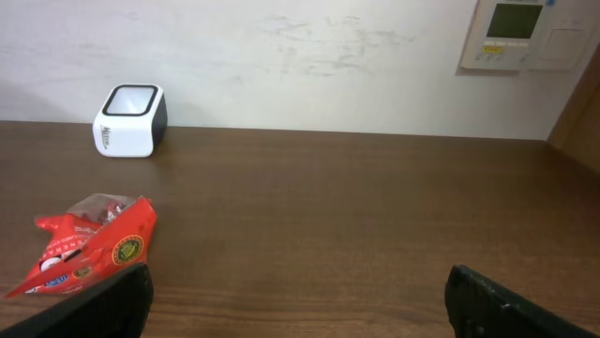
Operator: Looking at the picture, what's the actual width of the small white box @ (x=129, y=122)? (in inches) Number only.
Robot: 4
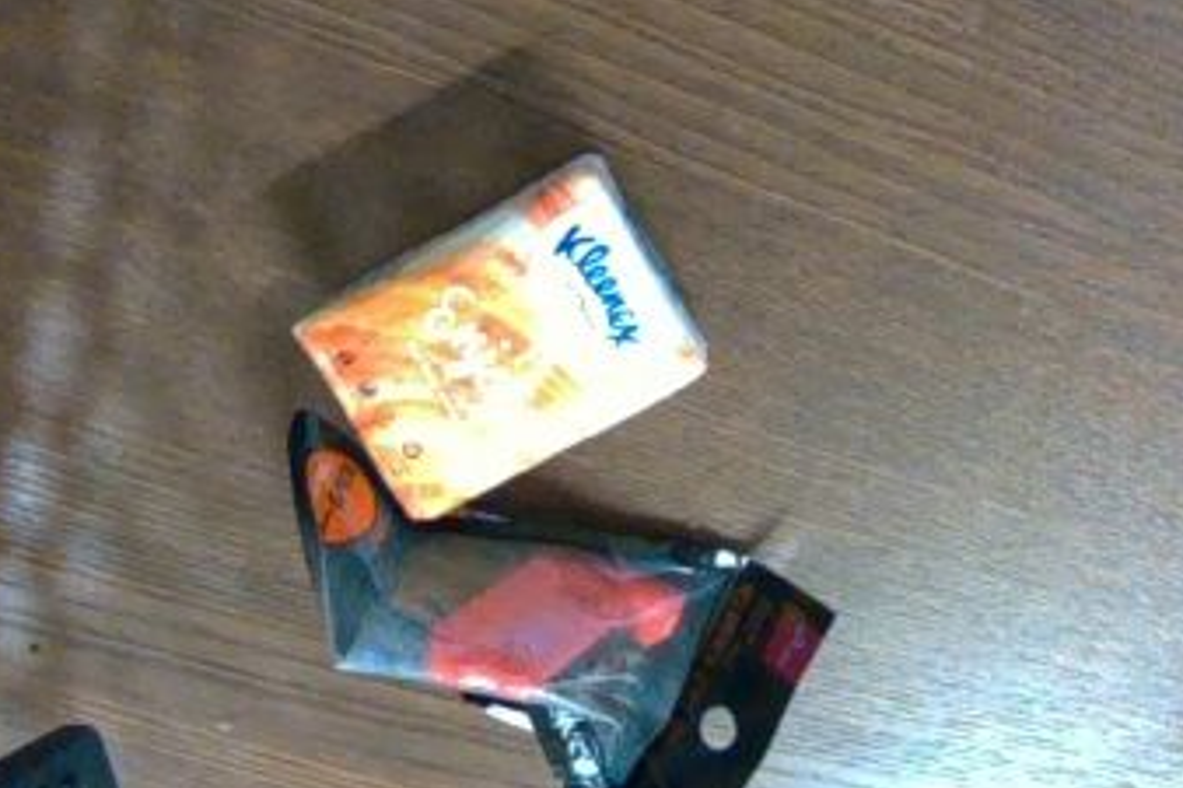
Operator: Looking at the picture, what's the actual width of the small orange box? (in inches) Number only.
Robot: 2
